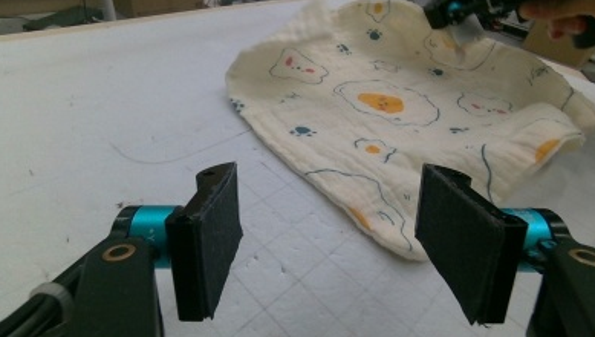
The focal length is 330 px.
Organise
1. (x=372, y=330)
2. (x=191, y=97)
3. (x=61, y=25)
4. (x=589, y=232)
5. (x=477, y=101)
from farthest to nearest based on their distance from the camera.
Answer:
(x=61, y=25) → (x=477, y=101) → (x=191, y=97) → (x=589, y=232) → (x=372, y=330)

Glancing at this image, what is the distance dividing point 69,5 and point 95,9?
14.0cm

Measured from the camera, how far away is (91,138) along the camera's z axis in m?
0.21

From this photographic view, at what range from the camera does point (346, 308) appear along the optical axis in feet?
0.47

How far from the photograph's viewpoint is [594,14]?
27.2 centimetres

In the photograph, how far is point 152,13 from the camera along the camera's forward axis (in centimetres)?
212.9

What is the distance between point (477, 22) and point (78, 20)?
2.20 m

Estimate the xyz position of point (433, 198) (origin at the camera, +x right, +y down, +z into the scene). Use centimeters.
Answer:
(3.9, 0.9, 9.5)

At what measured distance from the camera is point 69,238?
5.98 inches

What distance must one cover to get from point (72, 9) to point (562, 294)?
8.380ft

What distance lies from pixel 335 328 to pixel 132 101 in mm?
209

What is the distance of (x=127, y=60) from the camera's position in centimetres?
29.2

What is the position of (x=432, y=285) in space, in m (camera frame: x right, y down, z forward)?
(0.063, 0.055, 0.155)

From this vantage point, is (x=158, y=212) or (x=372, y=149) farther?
(x=372, y=149)

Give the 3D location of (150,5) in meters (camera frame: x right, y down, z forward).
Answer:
(-0.932, -1.035, 2.102)

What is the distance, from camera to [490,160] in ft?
0.70

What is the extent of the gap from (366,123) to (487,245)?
0.20 metres

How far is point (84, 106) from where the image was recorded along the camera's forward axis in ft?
0.76

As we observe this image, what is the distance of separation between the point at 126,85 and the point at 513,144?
0.29 metres

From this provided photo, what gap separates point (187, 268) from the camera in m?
0.07

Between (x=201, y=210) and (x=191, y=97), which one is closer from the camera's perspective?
(x=201, y=210)

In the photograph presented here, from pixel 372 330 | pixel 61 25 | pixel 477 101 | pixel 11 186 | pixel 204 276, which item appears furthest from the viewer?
pixel 61 25

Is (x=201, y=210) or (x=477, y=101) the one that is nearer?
(x=201, y=210)
